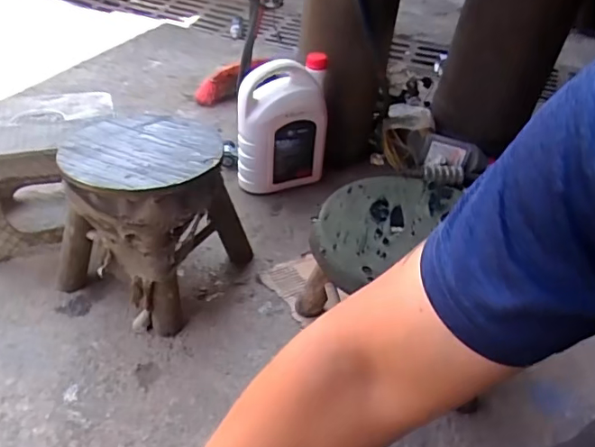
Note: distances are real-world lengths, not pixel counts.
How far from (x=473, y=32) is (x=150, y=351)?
93.5 cm

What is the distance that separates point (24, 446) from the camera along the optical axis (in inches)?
27.36

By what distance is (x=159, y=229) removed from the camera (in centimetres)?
78.4

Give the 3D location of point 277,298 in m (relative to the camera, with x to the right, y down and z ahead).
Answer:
(-0.037, 0.136, 0.940)

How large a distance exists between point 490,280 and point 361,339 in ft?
0.299

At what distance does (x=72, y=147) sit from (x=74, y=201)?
0.093 metres

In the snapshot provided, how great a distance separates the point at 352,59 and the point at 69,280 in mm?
810

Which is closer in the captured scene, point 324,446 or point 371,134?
point 324,446

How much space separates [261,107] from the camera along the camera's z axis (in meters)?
1.090

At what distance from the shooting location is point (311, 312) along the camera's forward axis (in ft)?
2.885

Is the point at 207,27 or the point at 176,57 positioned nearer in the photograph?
the point at 176,57

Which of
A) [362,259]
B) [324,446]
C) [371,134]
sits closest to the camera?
[324,446]

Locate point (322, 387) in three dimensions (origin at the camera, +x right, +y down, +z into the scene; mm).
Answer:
(16, 104, 331)

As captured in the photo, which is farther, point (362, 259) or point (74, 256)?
point (74, 256)

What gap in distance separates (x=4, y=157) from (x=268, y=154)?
20.25 inches

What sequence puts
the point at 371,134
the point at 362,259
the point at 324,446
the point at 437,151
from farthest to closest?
1. the point at 371,134
2. the point at 437,151
3. the point at 362,259
4. the point at 324,446

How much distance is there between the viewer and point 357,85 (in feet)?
4.297

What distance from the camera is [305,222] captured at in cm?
114.3

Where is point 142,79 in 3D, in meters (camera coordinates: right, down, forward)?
(-0.510, -0.474, 1.720)

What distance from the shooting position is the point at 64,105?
1.006 meters

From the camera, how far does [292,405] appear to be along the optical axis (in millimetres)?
337

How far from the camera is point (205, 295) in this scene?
0.939m

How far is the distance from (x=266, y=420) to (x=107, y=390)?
51.0 cm
